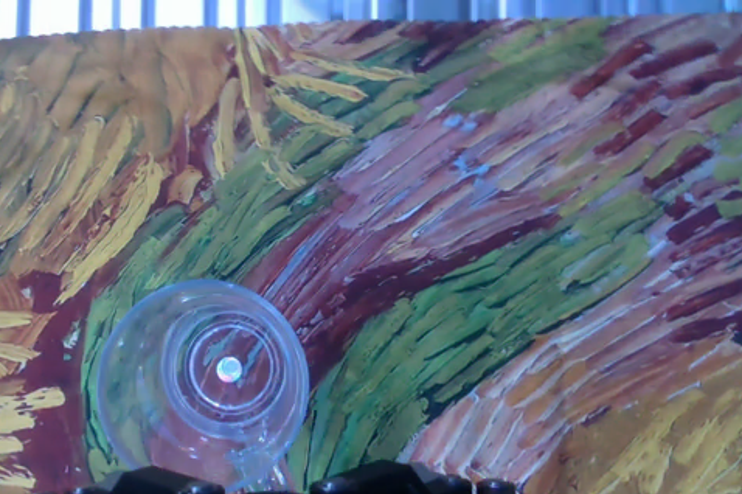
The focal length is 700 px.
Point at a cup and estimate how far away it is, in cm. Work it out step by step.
Position in the image: (204, 381)
Endpoints: (101, 359), (306, 402)
Apparent size = sqrt((306 - 101)**2 + (402 - 359)**2) = 209 px
Actual size ~ 12.5 cm
Depth = focal length * actual size / apparent size = 700 * 12.5 / 209 = 41.9 cm
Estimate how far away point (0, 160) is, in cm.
43.5
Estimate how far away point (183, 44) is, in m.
0.44
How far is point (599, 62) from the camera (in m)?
0.43
